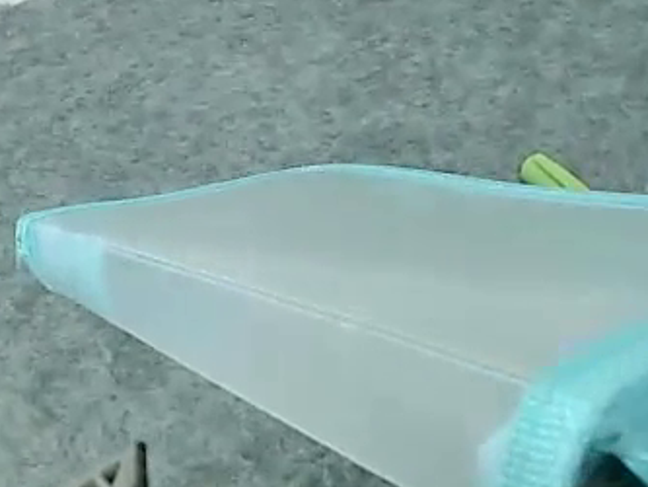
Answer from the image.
Q1. Estimate the distance that separates the point at x=508, y=30 and the point at x=584, y=180. Give it in cm.
A1. Approximately 5.9 centimetres.

Q2. How far away does the point at x=584, y=180 sit from the point where this was shot? Give it in cm.
A2. Approximately 27.6 centimetres.

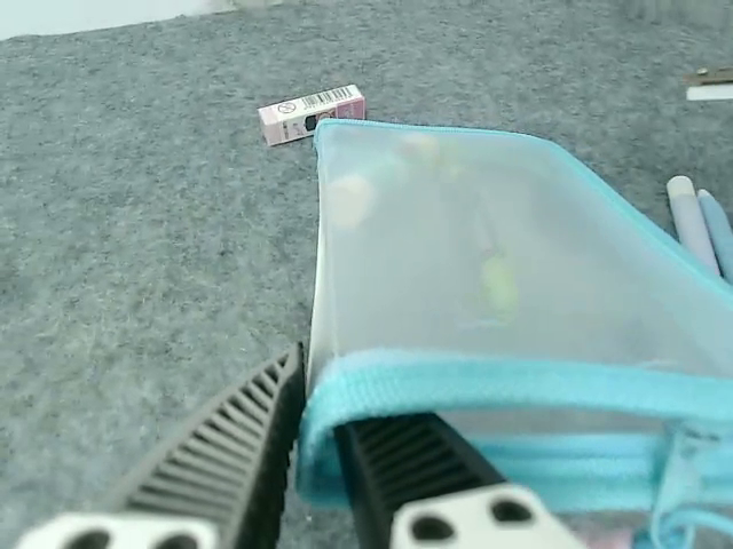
Q3. Estimate the distance that separates the point at x=237, y=392 and the point at x=452, y=364. Give it in cm.
A3. Approximately 4.4 centimetres.

Q4. How far away does the point at x=107, y=370 sit from the point where this was shot? Give it in cm.
A4. Approximately 19.8 centimetres.

